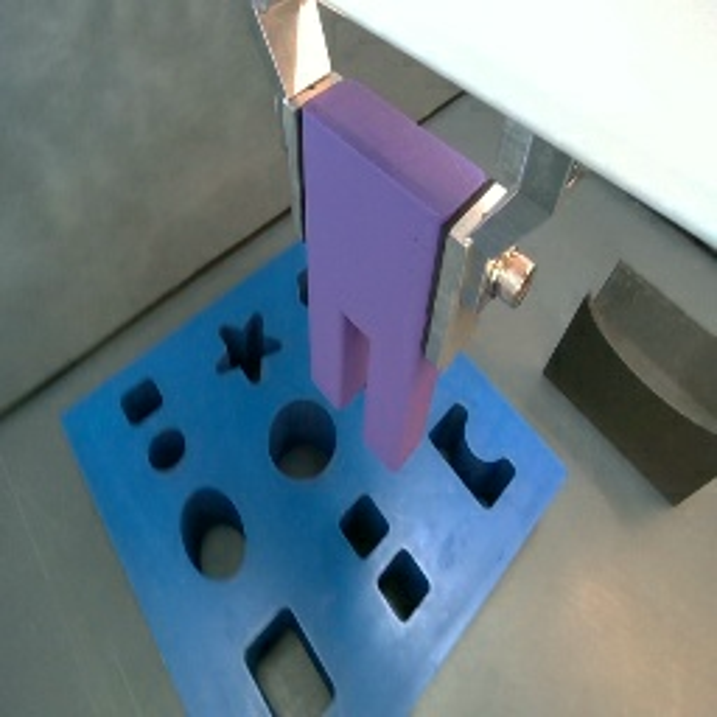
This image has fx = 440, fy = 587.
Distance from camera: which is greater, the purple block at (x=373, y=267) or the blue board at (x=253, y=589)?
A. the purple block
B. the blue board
B
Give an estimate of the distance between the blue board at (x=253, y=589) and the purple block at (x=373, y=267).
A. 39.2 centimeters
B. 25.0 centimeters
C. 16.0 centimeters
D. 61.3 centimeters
C
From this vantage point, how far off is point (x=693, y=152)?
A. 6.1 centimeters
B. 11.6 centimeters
A
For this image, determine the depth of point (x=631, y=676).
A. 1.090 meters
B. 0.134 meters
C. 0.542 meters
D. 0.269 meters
D
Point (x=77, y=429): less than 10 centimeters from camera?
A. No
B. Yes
A
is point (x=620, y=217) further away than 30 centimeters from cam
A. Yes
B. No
A
